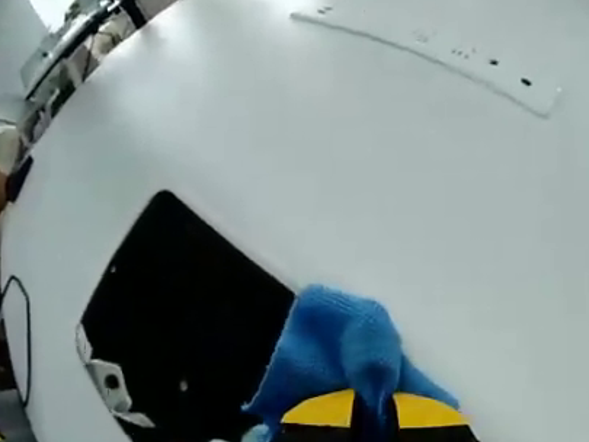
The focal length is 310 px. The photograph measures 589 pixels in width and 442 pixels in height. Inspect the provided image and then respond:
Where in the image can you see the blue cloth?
[335,351]

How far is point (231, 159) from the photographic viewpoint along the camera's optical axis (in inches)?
8.96

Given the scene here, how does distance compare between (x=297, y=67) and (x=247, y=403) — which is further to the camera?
(x=297, y=67)

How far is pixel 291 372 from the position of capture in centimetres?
11.3

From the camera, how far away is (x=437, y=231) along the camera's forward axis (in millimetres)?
157

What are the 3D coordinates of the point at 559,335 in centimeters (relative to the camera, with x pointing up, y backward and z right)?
(-5.9, -10.9, 13.8)

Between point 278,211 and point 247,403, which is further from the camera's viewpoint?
point 278,211

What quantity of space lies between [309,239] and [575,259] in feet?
0.531

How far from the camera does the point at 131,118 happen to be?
0.322 meters

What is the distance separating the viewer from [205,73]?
1.001 feet

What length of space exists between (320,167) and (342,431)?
6.19 inches

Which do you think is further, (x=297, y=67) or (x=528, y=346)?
(x=297, y=67)

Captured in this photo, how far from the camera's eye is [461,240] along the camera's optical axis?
0.492ft

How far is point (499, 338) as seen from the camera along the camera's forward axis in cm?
12.2

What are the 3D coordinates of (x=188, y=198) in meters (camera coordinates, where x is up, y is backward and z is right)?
(0.018, -0.225, -0.082)

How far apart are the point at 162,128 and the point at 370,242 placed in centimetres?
23.8

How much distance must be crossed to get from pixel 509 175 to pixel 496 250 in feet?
0.178

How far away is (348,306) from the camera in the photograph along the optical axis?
0.117m
